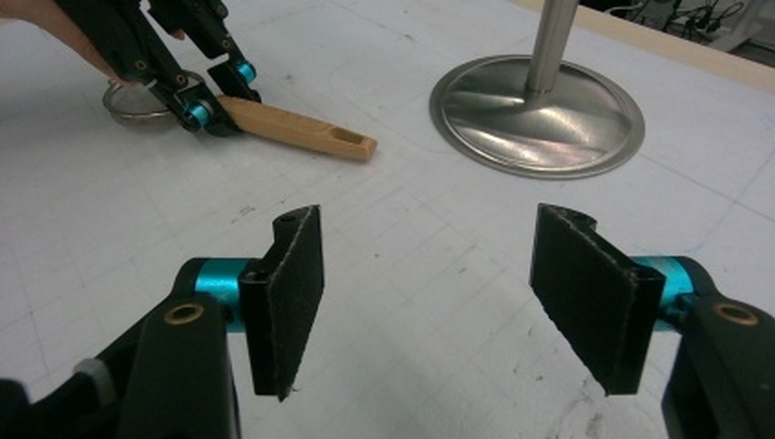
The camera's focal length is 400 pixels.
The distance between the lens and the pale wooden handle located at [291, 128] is 9.9 in.
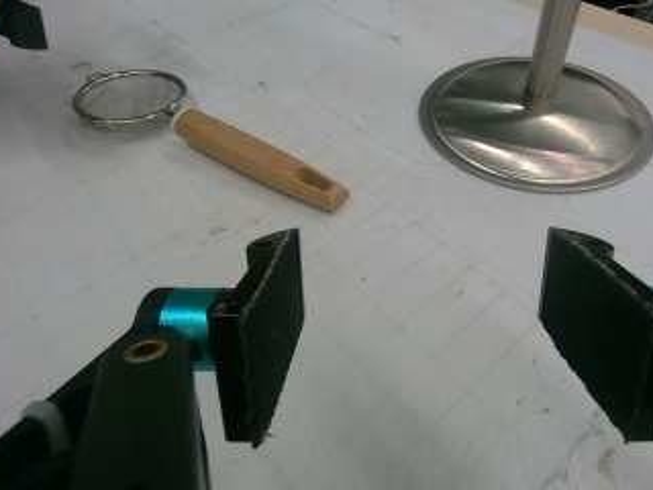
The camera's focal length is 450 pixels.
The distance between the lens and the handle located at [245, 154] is 9.6 in.
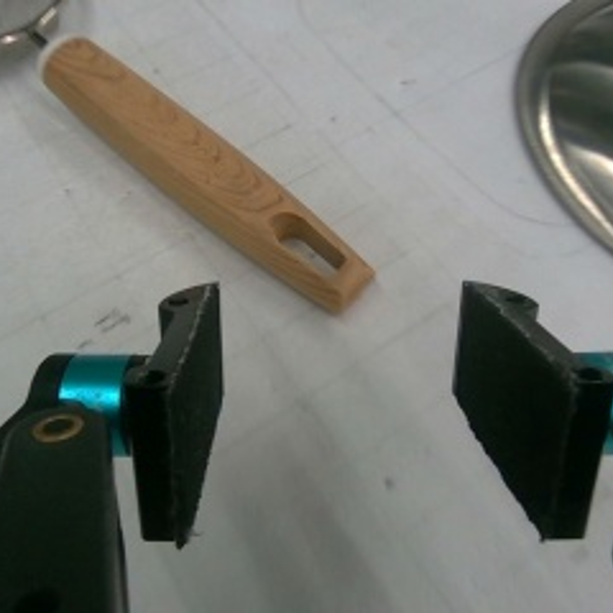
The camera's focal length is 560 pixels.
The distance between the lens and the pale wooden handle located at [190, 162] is 6.0 in.
